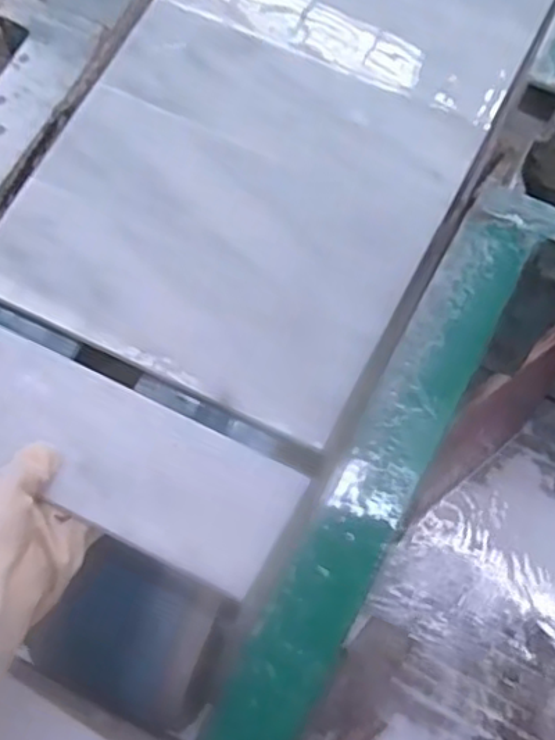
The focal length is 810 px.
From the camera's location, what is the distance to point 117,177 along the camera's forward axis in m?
0.656

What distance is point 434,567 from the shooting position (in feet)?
4.130

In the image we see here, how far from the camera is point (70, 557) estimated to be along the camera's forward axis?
0.522 metres

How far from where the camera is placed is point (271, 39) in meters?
0.708

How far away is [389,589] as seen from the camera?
124.7cm

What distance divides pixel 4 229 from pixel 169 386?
0.589 feet

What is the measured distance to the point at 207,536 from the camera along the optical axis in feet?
1.719

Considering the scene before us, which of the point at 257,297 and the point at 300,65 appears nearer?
the point at 257,297

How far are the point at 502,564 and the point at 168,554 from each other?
88.4 centimetres

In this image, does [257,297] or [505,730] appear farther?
[505,730]

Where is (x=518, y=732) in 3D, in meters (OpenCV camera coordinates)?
(0.365, 0.551, 1.151)

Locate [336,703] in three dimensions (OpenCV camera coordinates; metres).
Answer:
(0.078, 0.443, 1.011)

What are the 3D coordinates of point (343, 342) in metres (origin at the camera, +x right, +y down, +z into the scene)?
(0.049, -0.016, 0.610)

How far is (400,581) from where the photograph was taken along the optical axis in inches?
49.31

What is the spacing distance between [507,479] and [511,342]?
0.589 metres

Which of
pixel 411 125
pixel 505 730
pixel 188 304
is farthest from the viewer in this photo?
pixel 505 730

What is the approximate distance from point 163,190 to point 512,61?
0.304 metres

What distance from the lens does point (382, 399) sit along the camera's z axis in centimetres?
61.2

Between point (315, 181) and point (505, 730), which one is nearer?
point (315, 181)

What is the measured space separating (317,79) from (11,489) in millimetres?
413

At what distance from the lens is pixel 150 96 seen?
0.681 meters

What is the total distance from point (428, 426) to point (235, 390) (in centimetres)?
14.5

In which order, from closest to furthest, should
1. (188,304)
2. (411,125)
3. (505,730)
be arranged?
(188,304)
(411,125)
(505,730)
